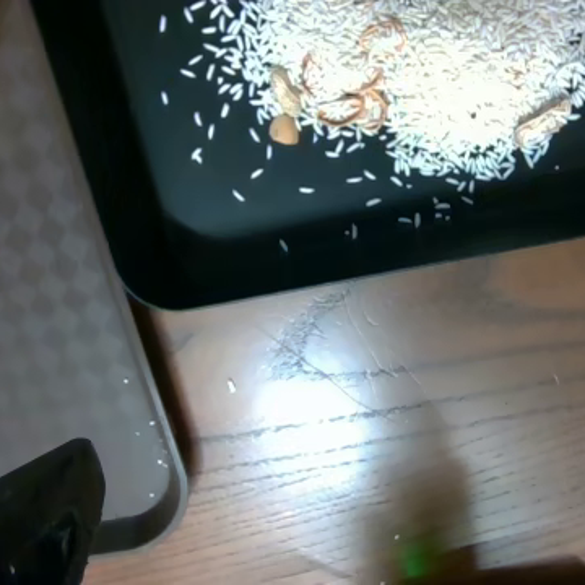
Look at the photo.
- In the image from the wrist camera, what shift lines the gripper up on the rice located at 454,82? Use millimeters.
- Right by 44 millimeters / up by 59 millimeters
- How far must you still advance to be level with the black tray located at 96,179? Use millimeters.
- Around 150 millimeters
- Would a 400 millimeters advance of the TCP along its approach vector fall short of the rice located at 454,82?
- Nope
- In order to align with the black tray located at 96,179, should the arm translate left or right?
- Left
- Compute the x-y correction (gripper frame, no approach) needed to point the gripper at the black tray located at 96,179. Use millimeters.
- Left by 109 millimeters / up by 21 millimeters
